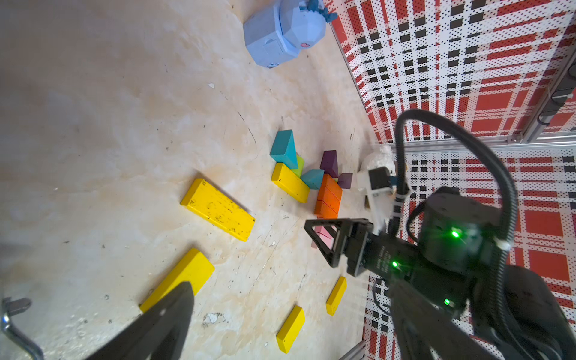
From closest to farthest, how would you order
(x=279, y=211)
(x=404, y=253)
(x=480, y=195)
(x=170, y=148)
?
1. (x=170, y=148)
2. (x=404, y=253)
3. (x=279, y=211)
4. (x=480, y=195)

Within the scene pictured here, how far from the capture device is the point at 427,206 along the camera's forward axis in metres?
0.22

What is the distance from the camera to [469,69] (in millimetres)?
536

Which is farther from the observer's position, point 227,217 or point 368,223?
point 368,223

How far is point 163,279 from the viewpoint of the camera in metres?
0.19

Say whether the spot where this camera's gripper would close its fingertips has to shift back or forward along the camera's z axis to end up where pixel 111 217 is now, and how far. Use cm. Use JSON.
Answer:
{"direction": "forward", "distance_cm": 6.4}

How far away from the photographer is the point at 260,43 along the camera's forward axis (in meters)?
0.25

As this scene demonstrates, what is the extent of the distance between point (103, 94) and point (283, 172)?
8.33 inches

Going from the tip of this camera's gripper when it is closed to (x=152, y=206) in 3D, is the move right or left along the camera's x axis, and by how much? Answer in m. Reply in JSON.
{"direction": "left", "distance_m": 0.125}

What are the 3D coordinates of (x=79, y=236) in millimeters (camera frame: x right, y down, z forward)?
(-152, 39, 146)

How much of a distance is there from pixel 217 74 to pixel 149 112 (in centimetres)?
8.8

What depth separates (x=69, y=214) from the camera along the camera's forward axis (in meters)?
0.14

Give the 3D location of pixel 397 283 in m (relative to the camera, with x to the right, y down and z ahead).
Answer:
(0.046, 0.043, 0.088)

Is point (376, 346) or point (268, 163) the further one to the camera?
point (376, 346)

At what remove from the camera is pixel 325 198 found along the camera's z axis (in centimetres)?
43.2

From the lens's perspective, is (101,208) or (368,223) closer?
(101,208)

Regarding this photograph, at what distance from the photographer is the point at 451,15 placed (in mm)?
441

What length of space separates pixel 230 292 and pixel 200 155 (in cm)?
16.3

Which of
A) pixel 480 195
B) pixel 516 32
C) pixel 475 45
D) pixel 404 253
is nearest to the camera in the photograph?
pixel 404 253

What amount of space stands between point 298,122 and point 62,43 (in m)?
0.28

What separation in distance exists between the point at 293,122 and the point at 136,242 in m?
0.27

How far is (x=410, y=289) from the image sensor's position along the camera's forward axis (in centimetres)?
8.3

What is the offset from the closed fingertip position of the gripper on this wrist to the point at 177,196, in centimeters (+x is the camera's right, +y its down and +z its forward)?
(-11.2, -3.4, 10.4)

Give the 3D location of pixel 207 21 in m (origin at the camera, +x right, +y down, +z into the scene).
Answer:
(-0.091, -0.160, 0.220)

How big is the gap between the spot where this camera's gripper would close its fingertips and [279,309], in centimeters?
28.4

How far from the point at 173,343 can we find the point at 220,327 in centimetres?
19.4

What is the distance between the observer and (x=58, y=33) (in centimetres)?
13.5
